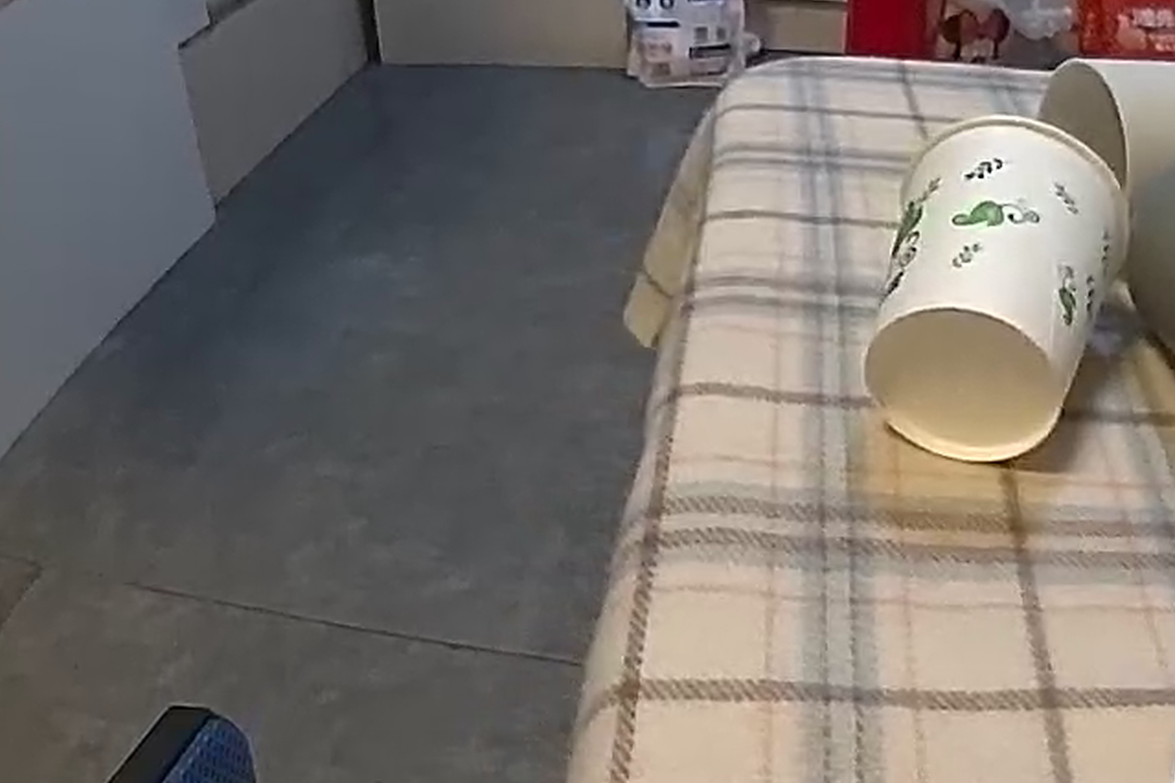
Prompt: Would the white cup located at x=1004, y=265 be cut away before the middle if you cropped the photo bit by bit from its left side? Return JSON.
Response: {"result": "no"}

Prompt: Suppose the white cup gets flicked horizontally so it leaves the picture as soon as possible. Does it go left or right? Return JSON.
Response: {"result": "right"}

